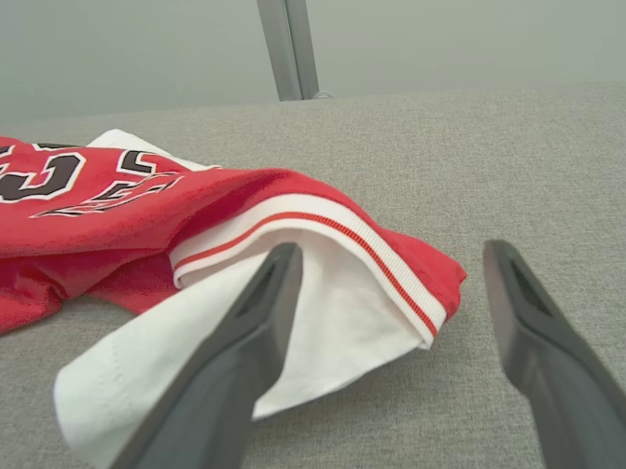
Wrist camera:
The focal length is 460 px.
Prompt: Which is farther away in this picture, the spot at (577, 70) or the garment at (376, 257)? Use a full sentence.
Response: Given the spot at (577, 70) and the garment at (376, 257), the farther one from the lens is the spot at (577, 70).

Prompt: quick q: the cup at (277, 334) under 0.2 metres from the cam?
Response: I can't spot any cup.

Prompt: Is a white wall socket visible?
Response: No

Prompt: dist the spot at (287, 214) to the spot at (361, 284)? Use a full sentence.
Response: The estimated distance from the spot at (361, 284) to the spot at (287, 214) is 0.035 metres.

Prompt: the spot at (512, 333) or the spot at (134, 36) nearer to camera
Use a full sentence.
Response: Out of the spot at (512, 333) and the spot at (134, 36), closest to the camera is the spot at (512, 333).

